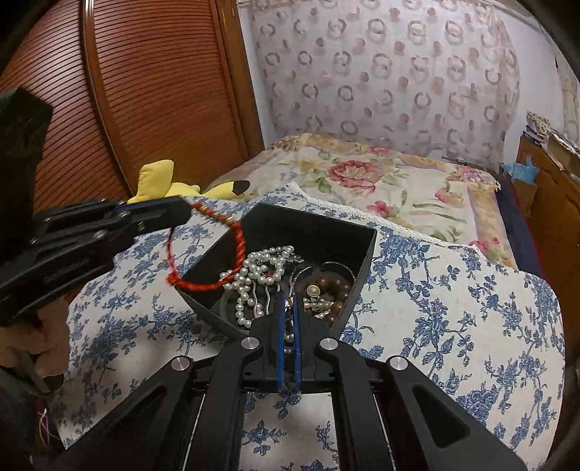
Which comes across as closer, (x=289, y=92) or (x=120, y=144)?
(x=120, y=144)

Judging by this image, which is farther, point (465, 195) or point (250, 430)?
point (465, 195)

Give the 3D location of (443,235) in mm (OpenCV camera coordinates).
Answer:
(506, -30, 603)

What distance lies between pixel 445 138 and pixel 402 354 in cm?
196.5

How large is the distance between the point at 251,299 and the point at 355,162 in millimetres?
1036

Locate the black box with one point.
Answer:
(363, 250)

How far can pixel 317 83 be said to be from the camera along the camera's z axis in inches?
61.80

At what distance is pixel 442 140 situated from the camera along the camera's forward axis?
1392 millimetres

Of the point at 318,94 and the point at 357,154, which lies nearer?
the point at 357,154

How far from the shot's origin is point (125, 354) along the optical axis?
17.8 cm

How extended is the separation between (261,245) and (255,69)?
7.174ft

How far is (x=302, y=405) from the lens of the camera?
0.452 ft

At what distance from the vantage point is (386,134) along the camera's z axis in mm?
1622

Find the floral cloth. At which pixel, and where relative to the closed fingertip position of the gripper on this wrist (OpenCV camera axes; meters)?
(471, 308), offset (0.183, 0.028, 0.033)

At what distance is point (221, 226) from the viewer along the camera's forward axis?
1.042ft

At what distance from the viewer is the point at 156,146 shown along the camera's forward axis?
2.430 feet

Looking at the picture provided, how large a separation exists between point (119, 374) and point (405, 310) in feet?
0.999

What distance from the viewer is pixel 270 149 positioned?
1.218m

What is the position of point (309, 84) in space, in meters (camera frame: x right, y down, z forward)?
(0.179, -1.415, 1.604)
